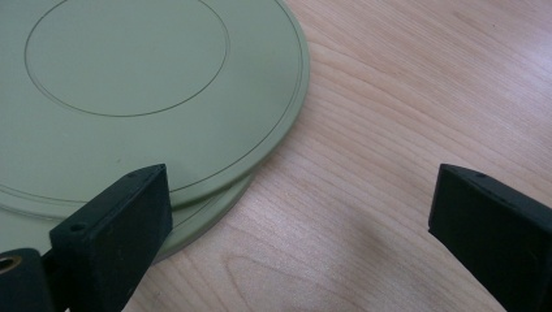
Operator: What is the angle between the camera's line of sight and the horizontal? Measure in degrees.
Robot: Approximately 62°.
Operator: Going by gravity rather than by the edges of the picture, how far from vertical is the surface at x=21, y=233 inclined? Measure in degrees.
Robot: Approximately 78°.
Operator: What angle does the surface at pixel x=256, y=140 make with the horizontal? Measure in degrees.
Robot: Approximately 4°.
